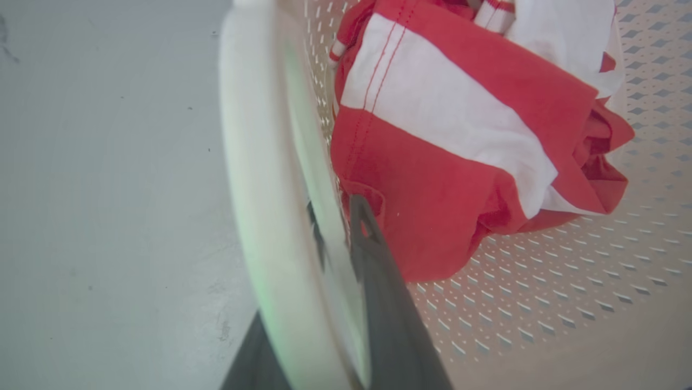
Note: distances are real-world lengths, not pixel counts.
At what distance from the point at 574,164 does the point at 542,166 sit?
2.9 centimetres

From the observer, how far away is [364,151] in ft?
0.493

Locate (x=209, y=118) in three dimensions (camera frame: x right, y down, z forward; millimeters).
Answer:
(-104, -53, 202)

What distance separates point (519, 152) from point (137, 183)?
0.272 metres

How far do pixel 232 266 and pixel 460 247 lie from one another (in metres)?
0.182

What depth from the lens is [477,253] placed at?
208 mm

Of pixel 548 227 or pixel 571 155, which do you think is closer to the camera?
pixel 571 155

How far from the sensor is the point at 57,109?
0.191 metres

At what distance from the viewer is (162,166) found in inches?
8.13

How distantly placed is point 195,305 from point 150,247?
64 mm

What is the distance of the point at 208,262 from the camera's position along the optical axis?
8.83 inches

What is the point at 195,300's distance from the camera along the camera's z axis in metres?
0.231

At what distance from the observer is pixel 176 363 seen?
24.3 cm

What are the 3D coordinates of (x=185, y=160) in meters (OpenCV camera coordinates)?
(-0.126, -0.021, 0.207)

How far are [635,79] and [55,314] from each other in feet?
1.803

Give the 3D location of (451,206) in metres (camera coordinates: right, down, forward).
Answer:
(0.063, 0.012, 0.158)

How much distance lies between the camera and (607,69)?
0.190 m

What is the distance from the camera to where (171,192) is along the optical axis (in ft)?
0.692

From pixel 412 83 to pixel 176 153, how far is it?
0.183m

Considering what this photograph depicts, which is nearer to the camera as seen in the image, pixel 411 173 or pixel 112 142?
pixel 411 173
